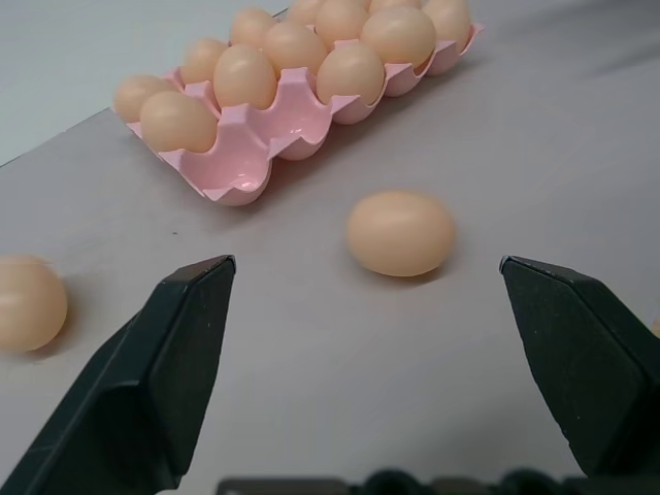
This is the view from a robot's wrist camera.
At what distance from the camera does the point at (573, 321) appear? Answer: About 2.9 inches.
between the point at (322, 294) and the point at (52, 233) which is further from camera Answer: The point at (52, 233).
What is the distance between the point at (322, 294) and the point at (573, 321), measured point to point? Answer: About 4.8 inches.
